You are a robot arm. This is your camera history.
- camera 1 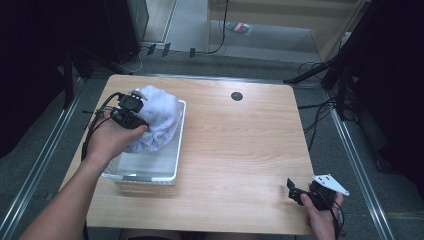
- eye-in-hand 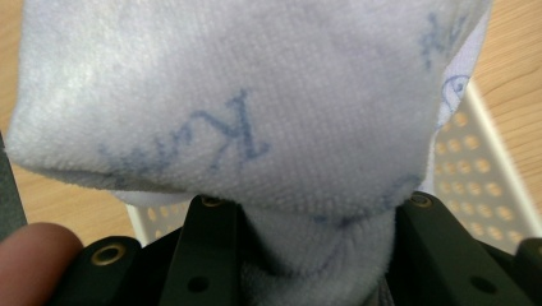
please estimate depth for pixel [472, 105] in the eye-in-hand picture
around 15.3 centimetres
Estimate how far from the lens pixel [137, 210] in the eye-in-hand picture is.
around 16.1 centimetres
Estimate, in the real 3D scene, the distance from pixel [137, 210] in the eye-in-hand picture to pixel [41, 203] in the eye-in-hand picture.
around 15.2 centimetres
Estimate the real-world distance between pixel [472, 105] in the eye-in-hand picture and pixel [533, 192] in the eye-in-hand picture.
around 13.3 centimetres
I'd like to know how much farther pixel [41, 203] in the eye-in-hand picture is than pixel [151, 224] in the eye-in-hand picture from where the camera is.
around 7.8 centimetres
